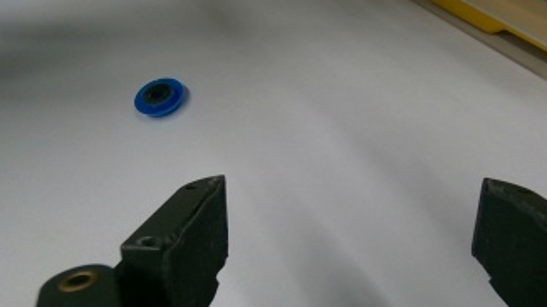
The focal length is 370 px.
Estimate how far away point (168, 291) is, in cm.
6.5
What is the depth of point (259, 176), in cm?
18.7
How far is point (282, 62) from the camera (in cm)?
23.1
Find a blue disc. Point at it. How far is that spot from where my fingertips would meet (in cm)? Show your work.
Where the fingertips would meet: at (343, 192), depth ≈ 11.2 cm
Blue disc: at (160, 94), depth ≈ 21.7 cm
Forward = object depth - fingertip depth = 21.7 - 11.2 = 10.5 cm
Right of the fingertips ≈ -10.1 cm
Down from the fingertips ≈ -5.2 cm
Straight-line distance = √(forward² + right² + down²) = √(10.5² + (-10.1)² + (-5.2)²) = 15.5 cm
